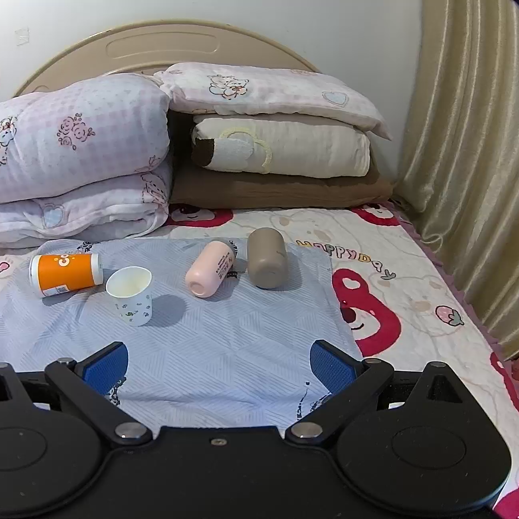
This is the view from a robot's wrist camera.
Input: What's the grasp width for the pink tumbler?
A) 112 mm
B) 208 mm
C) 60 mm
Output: C
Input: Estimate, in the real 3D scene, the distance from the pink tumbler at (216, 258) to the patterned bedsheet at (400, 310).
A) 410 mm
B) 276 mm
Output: A
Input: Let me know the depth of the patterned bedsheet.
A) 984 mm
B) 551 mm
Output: B
